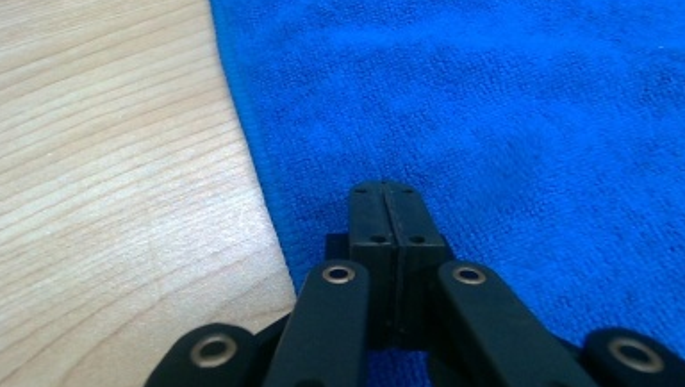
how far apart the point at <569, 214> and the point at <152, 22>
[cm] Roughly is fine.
approx 18 cm
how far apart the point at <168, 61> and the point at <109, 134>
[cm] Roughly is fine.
approx 4 cm
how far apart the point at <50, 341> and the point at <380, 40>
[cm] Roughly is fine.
approx 15 cm
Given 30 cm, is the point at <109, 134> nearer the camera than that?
yes
